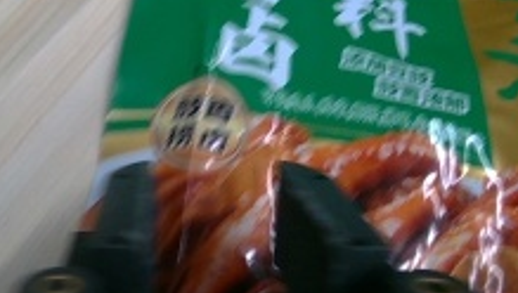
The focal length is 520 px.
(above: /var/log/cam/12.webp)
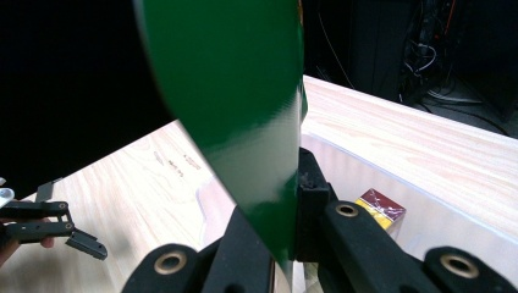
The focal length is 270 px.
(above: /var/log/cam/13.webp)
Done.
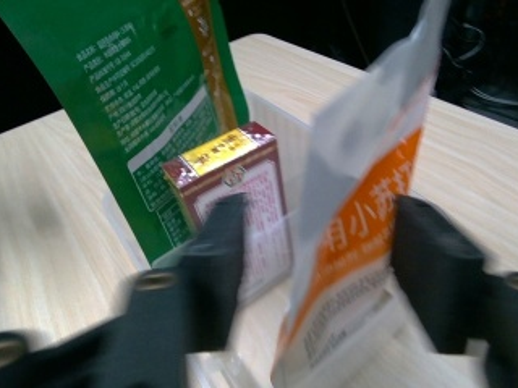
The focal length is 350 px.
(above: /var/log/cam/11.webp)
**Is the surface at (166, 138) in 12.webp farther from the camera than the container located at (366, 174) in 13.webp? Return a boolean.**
false

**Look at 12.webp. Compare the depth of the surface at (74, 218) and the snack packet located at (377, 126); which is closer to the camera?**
the surface at (74, 218)

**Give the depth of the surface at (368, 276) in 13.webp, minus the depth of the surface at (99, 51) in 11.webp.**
-107 millimetres

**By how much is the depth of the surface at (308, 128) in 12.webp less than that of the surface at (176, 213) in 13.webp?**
193 millimetres

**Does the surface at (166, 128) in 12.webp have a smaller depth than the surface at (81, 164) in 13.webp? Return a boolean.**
true

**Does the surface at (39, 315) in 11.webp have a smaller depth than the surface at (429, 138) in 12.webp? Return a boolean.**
false

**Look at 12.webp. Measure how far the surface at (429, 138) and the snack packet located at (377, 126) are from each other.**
15 millimetres

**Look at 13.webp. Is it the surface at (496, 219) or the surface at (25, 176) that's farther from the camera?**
the surface at (25, 176)

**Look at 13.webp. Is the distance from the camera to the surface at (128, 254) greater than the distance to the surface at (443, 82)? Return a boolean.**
false

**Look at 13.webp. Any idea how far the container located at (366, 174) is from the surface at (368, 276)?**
194 millimetres

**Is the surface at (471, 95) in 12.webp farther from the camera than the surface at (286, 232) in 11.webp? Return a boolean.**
false

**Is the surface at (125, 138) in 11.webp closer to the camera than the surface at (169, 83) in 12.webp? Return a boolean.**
false

